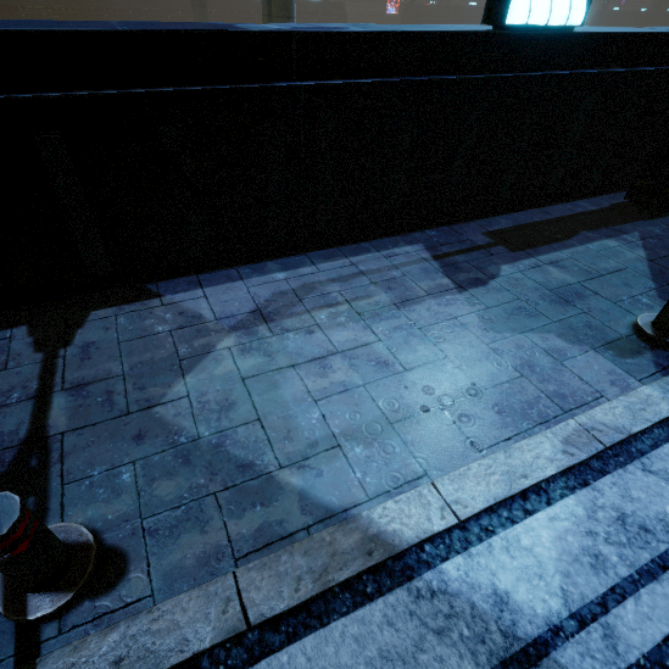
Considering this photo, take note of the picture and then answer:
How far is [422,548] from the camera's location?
2.12 m

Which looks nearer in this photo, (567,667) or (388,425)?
(567,667)

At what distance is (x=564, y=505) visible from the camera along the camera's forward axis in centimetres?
239

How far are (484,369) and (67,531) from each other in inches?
120

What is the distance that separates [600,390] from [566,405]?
0.38 metres

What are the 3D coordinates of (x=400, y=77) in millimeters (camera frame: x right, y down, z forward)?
(641, -2547, 4077)

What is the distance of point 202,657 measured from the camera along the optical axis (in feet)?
5.47

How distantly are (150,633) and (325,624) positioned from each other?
0.82 m

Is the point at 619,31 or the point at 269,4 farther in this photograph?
the point at 269,4

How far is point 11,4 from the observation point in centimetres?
3000

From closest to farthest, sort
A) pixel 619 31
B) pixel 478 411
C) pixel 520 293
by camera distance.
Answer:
1. pixel 478 411
2. pixel 520 293
3. pixel 619 31

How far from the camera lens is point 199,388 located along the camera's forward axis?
9.50 feet

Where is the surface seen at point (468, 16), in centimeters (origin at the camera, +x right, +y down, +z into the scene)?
(1497, -3575, 4699)

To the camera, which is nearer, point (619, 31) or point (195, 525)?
point (195, 525)

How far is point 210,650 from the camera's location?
1.69 m

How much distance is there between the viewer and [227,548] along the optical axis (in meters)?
2.02

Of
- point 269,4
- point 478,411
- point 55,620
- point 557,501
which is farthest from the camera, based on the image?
point 269,4

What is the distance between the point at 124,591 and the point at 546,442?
2677 millimetres

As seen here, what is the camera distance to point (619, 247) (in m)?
5.13

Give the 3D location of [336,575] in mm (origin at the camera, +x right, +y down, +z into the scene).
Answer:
(8, 1244, 1939)

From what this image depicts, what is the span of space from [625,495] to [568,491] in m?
0.34

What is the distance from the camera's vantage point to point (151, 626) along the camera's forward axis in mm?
1706

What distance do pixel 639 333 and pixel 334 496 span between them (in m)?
3.31
